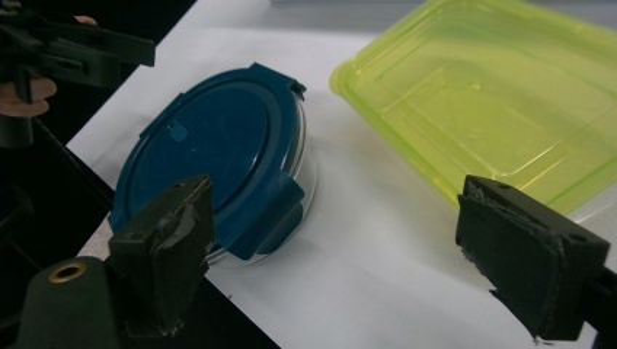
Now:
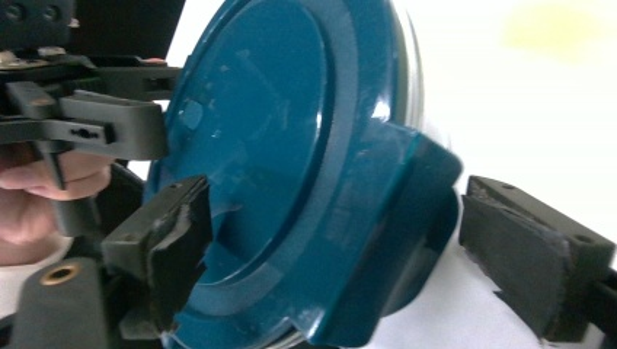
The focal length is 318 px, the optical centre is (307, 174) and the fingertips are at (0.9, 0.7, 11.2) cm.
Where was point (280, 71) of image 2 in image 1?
[239, 130]
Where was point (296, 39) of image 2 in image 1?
[252, 115]
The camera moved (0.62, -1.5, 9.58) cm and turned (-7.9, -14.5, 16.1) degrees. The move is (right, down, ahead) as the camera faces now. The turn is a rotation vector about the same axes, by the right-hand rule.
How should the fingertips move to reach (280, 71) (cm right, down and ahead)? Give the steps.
Same point in image 1: (239, 130)
Lens distortion: small
With the camera's turn undone = (239, 130) rotated by (7.9, 14.5, -16.1) degrees = (303, 96)
Shift in y = 96 − 71 = 25 px
Pixels from centre = 96 − 174 = -78 px
Depth = (focal length × move down − pixels from centre × move ahead) / shift = (318 × (-1.5) − (-78) × 9.58) / 25 = (-477 − (-747.24)) / 25 = 270.24 / 25 = 10.8 cm
Right of the camera = (x − centre x) × depth / focal length = (280 − 307) × 10.8 / 318 = -0.9 cm
Down from the camera = (y − centre y) × depth / focal length = (71 − 174) × 10.8 / 318 = -3.5 cm
From the fingertips = (right, down, depth) − fingertips = (-0.9, -3.5, 10.8) − (0.9, 0.7, 11.2) = (-1.8, -4.2, -0.4) cm
If I closed now, would that point be between the fingertips? no
